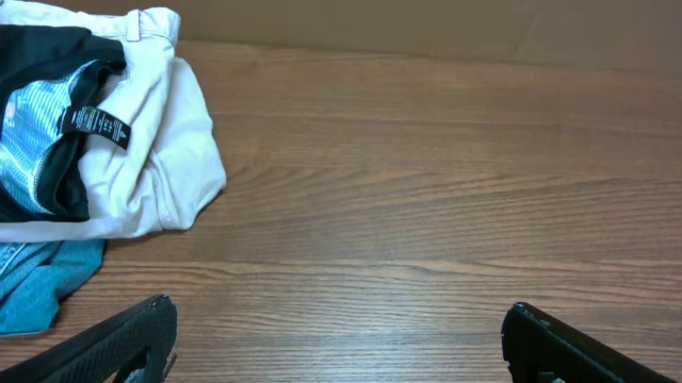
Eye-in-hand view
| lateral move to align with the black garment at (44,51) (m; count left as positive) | 0.266 |
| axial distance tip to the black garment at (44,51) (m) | 0.259 |
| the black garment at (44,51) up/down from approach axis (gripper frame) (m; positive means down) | -0.051 |
